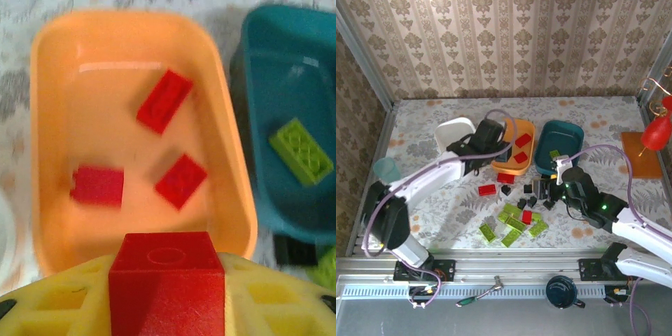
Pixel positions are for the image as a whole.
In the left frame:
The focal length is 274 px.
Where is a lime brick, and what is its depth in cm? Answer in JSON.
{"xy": [300, 150], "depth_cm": 29.0}
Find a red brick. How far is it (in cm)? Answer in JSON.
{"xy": [167, 276], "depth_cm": 7.3}
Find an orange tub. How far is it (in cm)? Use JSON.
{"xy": [52, 126], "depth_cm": 23.8}
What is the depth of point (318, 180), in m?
0.279
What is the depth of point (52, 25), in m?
0.228
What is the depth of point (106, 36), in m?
0.262
